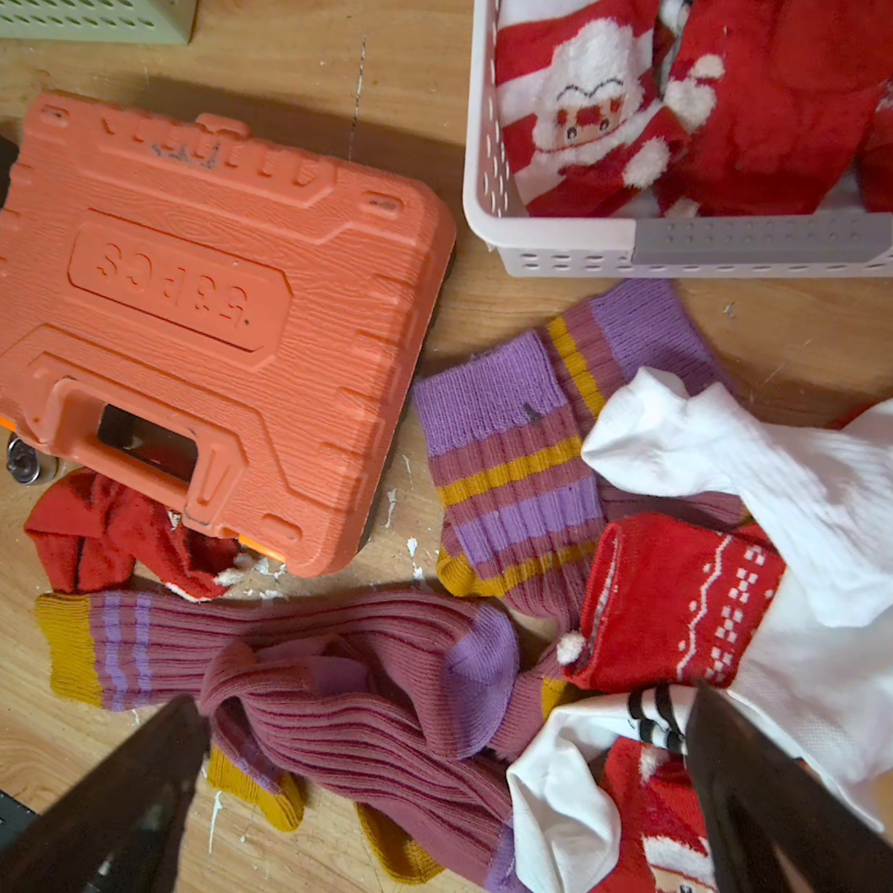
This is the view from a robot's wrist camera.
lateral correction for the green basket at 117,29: Left.
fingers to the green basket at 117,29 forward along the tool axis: 342 millimeters.
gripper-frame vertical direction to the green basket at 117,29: Up.
